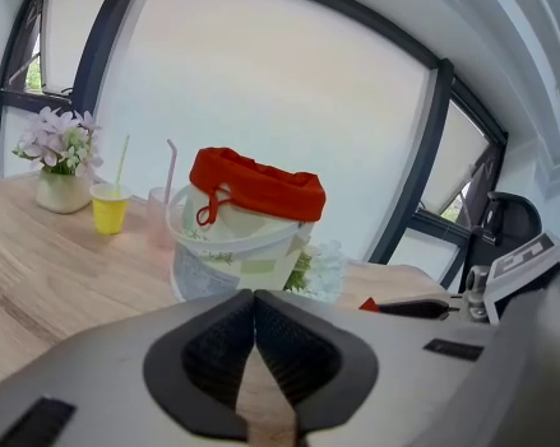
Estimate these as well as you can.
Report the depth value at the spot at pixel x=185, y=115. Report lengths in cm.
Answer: Around 65.3 centimetres
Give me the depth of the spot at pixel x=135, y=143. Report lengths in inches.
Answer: Around 25.7 inches
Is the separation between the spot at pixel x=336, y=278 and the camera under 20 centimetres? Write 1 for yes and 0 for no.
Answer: 0
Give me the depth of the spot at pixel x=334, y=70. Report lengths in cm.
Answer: Around 68.8 centimetres
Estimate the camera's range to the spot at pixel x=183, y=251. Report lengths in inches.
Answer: Around 8.4 inches
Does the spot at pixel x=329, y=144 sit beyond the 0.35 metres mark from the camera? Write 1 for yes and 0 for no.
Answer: 1
